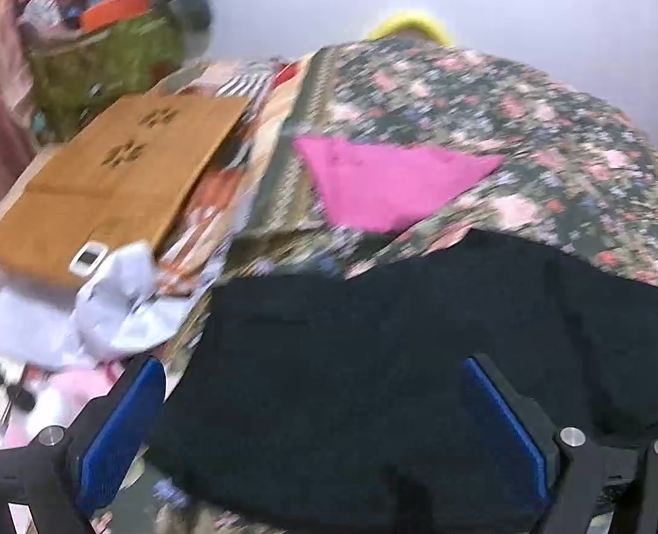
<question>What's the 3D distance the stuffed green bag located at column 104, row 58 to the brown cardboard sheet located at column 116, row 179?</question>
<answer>94.7 cm</answer>
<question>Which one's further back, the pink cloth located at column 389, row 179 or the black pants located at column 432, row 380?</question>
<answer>the pink cloth</answer>
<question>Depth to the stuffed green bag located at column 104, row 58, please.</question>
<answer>102.1 cm</answer>
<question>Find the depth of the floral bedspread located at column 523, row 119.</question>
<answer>61.1 cm</answer>
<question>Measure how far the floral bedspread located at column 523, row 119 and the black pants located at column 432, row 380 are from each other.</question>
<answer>61.4 cm</answer>
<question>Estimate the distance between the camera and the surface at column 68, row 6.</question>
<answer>95.1 cm</answer>
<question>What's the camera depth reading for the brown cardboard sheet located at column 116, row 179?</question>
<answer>49.9 cm</answer>
